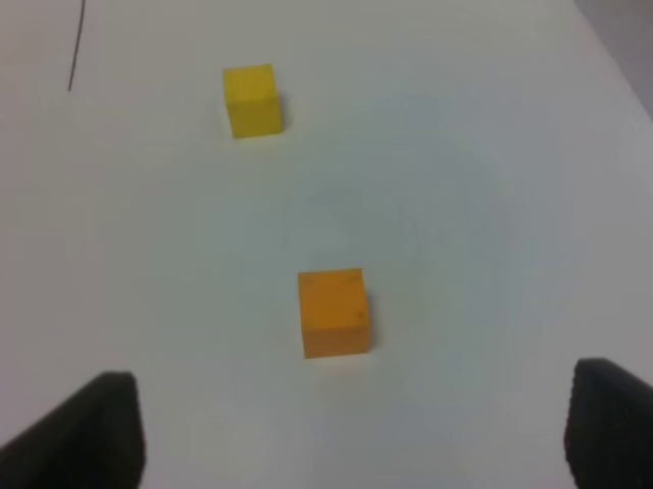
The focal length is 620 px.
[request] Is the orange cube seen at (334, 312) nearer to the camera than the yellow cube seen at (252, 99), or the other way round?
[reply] orange cube
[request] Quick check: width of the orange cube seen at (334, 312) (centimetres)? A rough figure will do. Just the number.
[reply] 4
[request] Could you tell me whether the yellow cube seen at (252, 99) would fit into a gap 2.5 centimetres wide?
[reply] nope
